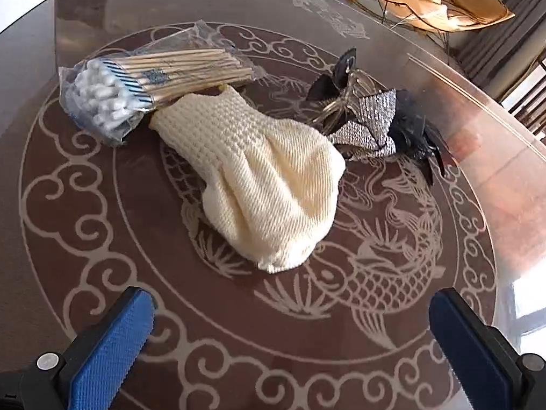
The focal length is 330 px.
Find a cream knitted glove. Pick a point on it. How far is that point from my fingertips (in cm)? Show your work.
Where the fingertips would meet: at (288, 281), depth ≈ 13.1 cm
Cream knitted glove: at (271, 175), depth ≈ 13.1 cm
Forward = object depth - fingertip depth = 13.1 - 13.1 = 0.0 cm
Right of the fingertips ≈ -0.7 cm
Down from the fingertips ≈ -4.3 cm
Distance = √(forward² + right² + down²) = √(0.0² + (-0.7)² + (-4.3)²) = 4.4 cm
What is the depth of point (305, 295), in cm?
14.3
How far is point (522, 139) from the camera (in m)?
0.433
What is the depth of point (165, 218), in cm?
13.5
